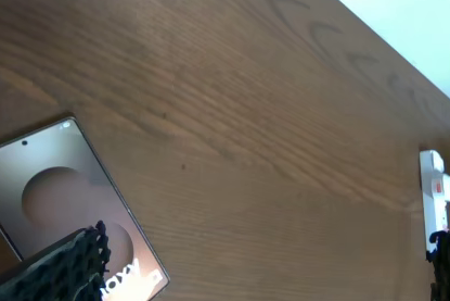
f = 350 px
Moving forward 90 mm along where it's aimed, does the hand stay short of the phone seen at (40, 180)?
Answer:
Yes.
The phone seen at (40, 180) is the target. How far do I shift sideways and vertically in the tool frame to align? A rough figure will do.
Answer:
17 cm left, then 7 cm down.
